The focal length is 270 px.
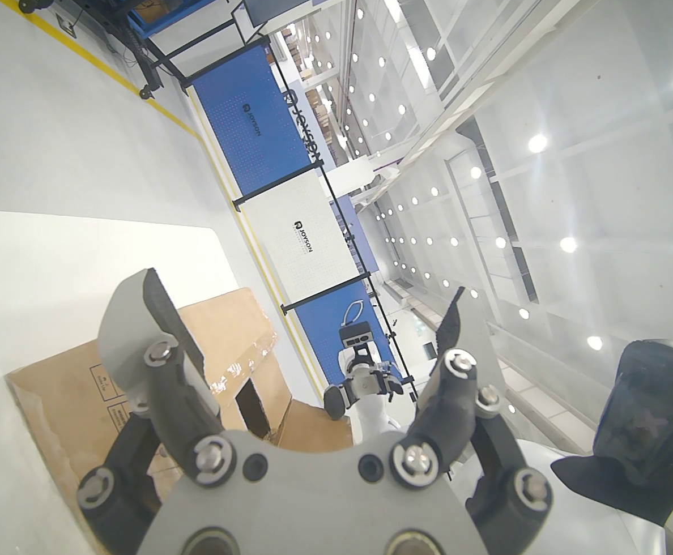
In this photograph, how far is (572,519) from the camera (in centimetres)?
34.7

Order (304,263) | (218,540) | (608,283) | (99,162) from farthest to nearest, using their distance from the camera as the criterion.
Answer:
(608,283) → (304,263) → (99,162) → (218,540)

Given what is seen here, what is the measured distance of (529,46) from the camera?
344.9 centimetres

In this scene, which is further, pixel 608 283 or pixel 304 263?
pixel 608 283

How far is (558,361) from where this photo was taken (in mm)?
4989

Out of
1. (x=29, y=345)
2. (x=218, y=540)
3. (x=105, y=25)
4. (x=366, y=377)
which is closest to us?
(x=218, y=540)

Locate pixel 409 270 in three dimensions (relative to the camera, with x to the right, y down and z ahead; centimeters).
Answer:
(194.6, -18.9, 737.6)

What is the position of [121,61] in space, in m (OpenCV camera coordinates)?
(-1.628, -1.651, 1.811)

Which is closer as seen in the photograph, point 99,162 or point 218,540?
point 218,540

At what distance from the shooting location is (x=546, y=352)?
17.317 feet

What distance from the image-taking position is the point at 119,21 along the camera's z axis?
1.61 m

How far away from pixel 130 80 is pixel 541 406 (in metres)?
7.38

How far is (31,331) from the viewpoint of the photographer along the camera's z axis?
0.829ft

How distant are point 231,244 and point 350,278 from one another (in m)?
1.36

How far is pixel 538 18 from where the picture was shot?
9.521 feet

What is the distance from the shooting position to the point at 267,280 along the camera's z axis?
10.877 feet

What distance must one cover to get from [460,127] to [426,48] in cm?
148.4

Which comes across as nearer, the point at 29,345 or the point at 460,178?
the point at 29,345

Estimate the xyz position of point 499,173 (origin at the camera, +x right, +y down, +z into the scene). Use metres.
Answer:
(2.854, -1.832, 4.839)

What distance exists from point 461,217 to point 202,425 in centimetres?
651.2

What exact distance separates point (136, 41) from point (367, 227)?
230.76 inches

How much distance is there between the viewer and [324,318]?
337.2 centimetres

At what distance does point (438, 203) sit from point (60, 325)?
7.02 metres
